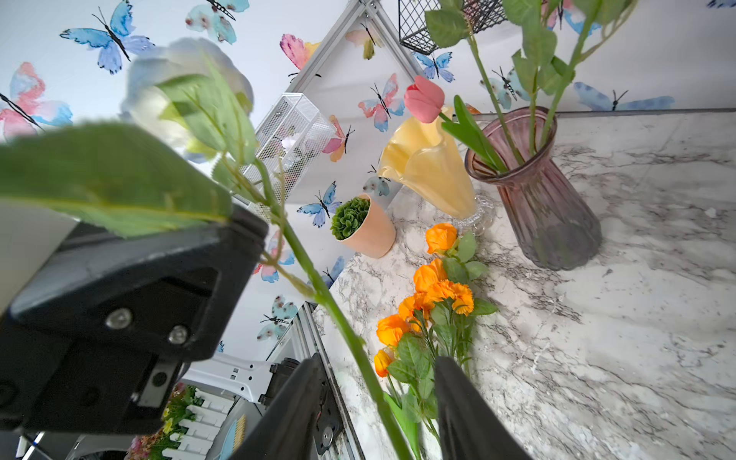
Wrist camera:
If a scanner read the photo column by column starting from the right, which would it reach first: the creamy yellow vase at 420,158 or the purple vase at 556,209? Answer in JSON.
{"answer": "the purple vase"}
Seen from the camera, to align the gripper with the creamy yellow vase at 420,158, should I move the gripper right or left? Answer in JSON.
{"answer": "right"}
